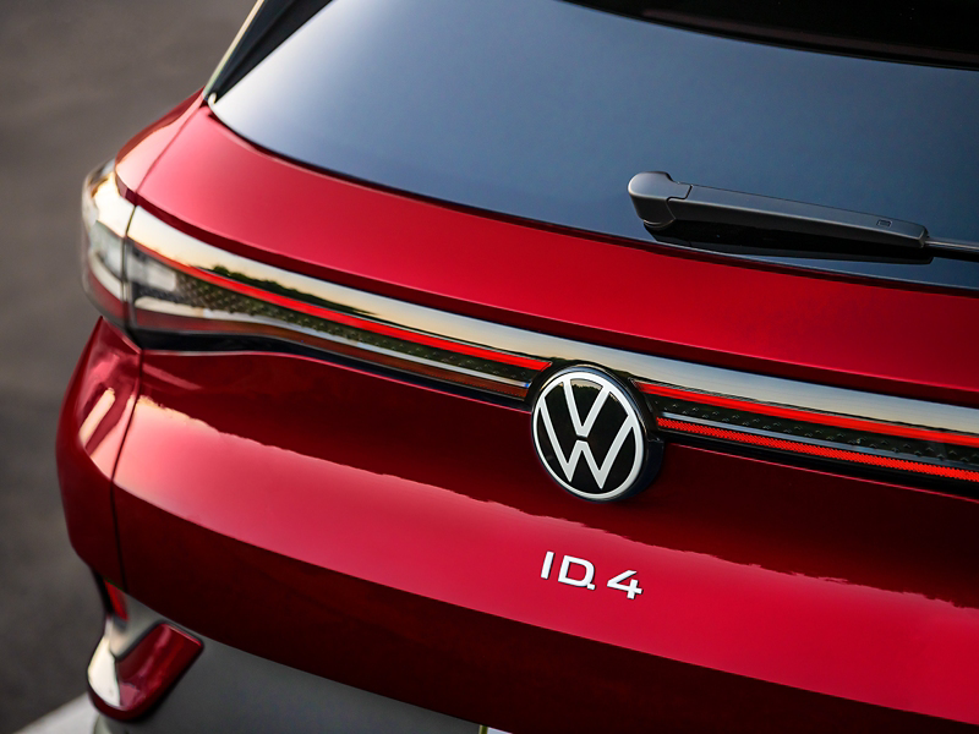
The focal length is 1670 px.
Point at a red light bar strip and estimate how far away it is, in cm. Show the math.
Location: (353, 321)
Edge pixels: (154, 258), (543, 368)
Apparent size = √((543 − 154)² + (368 − 258)²) = 404 px
Physical size ≈ 39.9 cm
Distance = focal length × physical size ÷ apparent size = 1670 × 39.9 ÷ 404 = 164.9 cm
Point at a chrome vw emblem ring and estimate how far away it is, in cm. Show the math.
Location: (594, 434)
Edge pixels: (551, 377), (635, 491)
Apparent size = √((635 − 551)² + (491 − 377)²) = 142 px
Physical size ≈ 13.2 cm
Distance = focal length × physical size ÷ apparent size = 1670 × 13.2 ÷ 142 = 155.2 cm
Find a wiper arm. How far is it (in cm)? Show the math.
Location: (764, 213)
Edge pixels: (629, 193), (969, 247)
Apparent size = √((969 − 629)² + (247 − 193)²) = 344 px
Physical size ≈ 31.9 cm
Distance = focal length × physical size ÷ apparent size = 1670 × 31.9 ÷ 344 = 154.9 cm
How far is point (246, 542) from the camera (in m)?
1.721
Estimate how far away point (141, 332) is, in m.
1.827
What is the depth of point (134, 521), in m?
1.806
